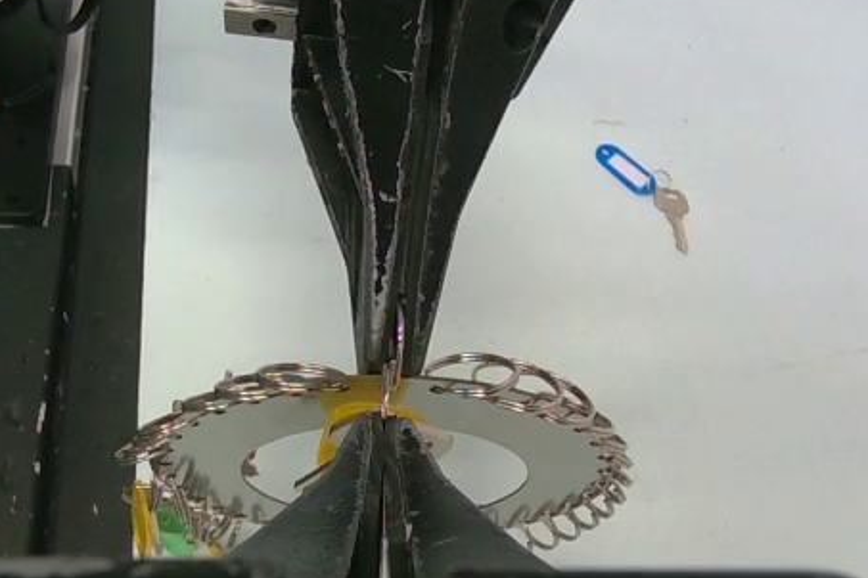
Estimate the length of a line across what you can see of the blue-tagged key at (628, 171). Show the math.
Actual span ≈ 4.9 cm
Edge pixels: (599, 149), (654, 192)
Span in the image = √((654 - 599)² + (192 - 149)²) = 70 px
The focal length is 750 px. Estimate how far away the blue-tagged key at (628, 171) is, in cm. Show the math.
Depth = focal length · actual span / span in the image = 750 · 4.9 / 70 = 52.5 cm
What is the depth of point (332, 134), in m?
0.18
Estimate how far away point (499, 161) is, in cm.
49.5
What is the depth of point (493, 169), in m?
0.49
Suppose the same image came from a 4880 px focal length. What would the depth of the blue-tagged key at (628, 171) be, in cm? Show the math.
Depth = focal length · actual span / span in the image = 4880 · 4.9 / 70 = 341.6 cm
